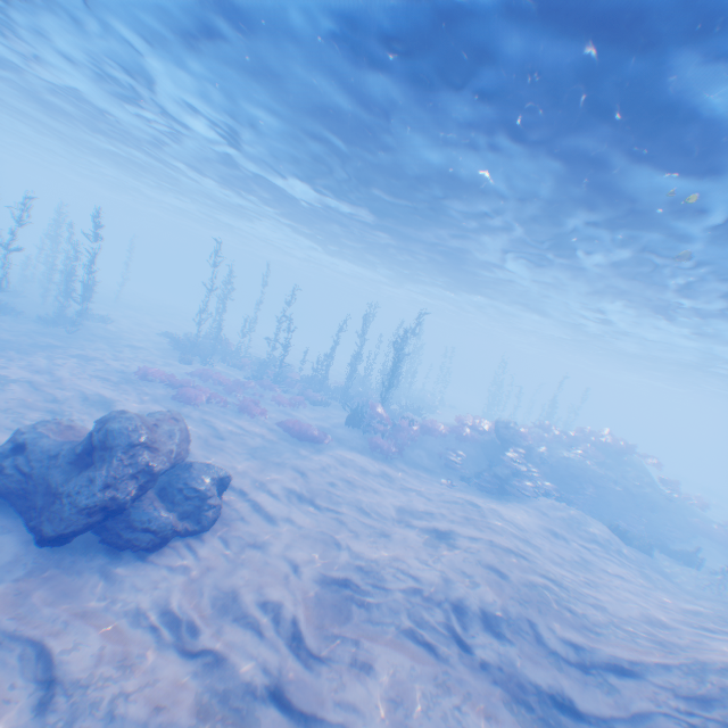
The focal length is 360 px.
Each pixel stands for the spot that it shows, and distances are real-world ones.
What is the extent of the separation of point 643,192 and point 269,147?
1508 cm

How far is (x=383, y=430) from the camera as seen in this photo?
21094mm

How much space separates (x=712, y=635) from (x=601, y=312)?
22.3m

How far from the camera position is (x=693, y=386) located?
48.7 metres

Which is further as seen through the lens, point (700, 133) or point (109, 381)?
point (109, 381)

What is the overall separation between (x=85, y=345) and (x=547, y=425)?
30711 mm

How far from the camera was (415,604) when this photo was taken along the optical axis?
8.38 m

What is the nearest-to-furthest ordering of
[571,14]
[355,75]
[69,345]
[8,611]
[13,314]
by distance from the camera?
[8,611]
[571,14]
[355,75]
[69,345]
[13,314]

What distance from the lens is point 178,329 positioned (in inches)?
1399

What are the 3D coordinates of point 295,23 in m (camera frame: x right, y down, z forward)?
(-1.68, -8.31, 8.88)

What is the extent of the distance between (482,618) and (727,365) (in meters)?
34.9

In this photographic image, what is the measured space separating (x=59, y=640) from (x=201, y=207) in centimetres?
4307

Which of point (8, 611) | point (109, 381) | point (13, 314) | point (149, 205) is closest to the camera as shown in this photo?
point (8, 611)

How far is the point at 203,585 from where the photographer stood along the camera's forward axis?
25.1ft

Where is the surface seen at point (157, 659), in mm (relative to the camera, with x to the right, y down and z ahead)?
(-3377, 4828, 5953)

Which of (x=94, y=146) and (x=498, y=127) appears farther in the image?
(x=94, y=146)

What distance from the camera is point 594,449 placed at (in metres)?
24.7

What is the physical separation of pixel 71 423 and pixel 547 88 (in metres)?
14.5

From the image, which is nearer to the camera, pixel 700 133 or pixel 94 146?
pixel 700 133

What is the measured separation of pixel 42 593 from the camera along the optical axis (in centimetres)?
648

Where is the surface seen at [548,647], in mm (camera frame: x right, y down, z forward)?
(3963, 6085, 7805)

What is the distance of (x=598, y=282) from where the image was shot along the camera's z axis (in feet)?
66.3

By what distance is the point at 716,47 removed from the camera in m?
6.19
